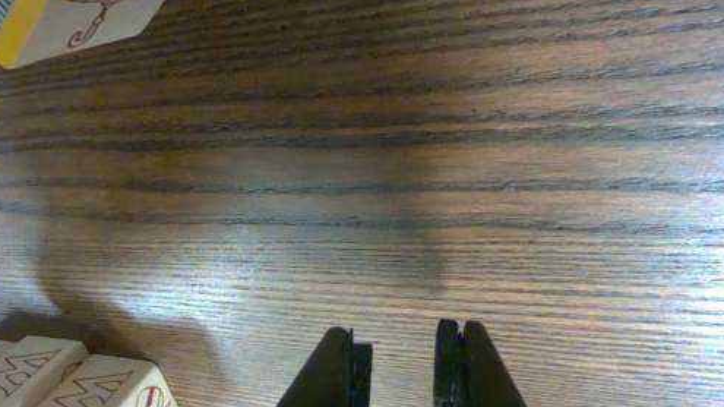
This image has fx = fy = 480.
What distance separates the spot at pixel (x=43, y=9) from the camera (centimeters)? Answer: 7.1
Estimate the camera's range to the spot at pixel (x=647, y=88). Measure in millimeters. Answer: 76
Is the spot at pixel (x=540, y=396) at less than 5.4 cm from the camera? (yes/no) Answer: no
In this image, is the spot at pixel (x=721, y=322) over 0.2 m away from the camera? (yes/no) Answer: no
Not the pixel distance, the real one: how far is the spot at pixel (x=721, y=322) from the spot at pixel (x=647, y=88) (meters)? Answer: 0.051
